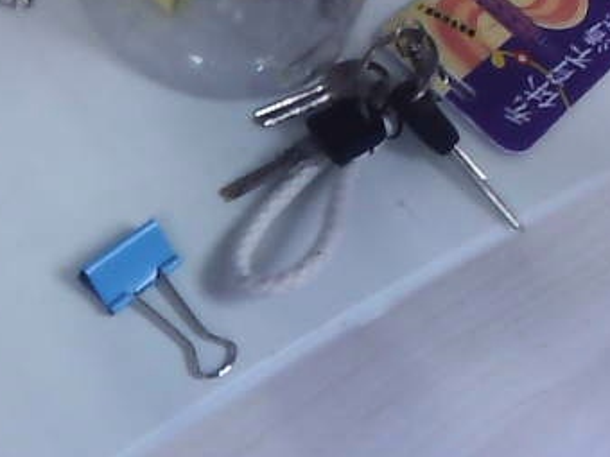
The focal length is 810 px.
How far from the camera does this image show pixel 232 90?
27.1 cm

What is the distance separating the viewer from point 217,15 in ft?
0.84

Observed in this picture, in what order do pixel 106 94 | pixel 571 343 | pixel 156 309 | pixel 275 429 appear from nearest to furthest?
pixel 156 309
pixel 106 94
pixel 275 429
pixel 571 343

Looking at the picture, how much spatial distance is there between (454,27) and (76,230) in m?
0.16

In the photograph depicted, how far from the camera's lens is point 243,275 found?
240 millimetres

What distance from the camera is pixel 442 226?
0.867 feet

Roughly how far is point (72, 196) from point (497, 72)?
0.16 meters

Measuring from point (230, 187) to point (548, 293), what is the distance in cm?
15.5

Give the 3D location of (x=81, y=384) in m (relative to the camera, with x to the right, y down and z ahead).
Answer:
(-0.060, 0.042, 0.216)

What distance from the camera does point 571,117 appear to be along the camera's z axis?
11.71 inches

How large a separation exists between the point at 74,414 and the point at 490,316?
17.6 centimetres

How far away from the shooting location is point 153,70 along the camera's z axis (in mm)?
267

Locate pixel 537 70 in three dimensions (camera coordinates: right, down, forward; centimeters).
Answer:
(8.5, -5.7, 30.1)

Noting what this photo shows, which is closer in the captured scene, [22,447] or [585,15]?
[22,447]

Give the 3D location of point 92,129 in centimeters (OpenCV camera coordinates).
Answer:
(-6.5, -3.0, 25.3)

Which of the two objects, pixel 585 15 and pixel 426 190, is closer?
pixel 426 190

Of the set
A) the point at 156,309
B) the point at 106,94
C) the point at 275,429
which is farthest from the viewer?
the point at 275,429

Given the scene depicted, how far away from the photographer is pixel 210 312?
9.18 inches

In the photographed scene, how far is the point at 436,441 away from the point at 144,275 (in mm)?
132

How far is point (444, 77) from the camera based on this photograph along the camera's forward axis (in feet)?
0.95

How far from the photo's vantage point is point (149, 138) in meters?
0.26

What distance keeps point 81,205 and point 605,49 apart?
20.4 cm

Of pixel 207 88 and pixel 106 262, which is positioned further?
pixel 207 88
